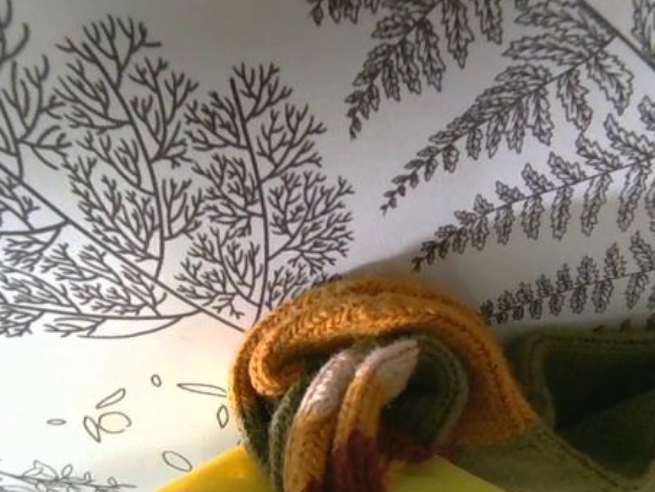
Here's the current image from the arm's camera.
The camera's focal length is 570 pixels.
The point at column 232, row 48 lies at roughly 7 cm from the camera.
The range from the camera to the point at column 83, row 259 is 8 cm.
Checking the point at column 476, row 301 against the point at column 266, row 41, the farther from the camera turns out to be the point at column 476, row 301.
